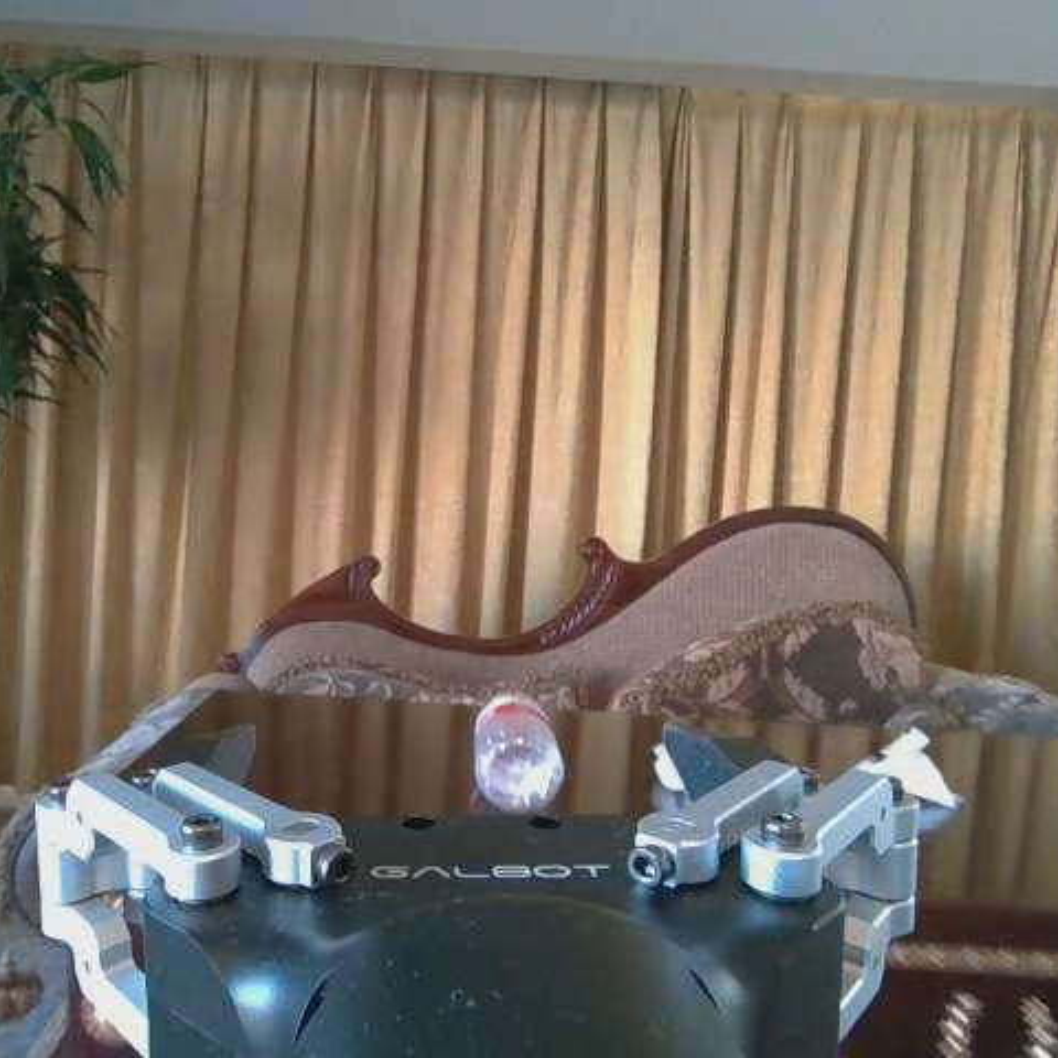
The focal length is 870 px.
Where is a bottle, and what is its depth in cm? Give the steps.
Position in the image: (519, 770)
Edges: (474, 752), (558, 752)
Size in the image = 558 - 474 = 84 px
True size ≈ 5.9 cm
Distance from the camera = focal length × true size / size in the image = 870 × 5.9 / 84 = 61.1 cm
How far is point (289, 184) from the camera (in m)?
2.643
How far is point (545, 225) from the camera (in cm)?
265.1
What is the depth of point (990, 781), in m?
0.764
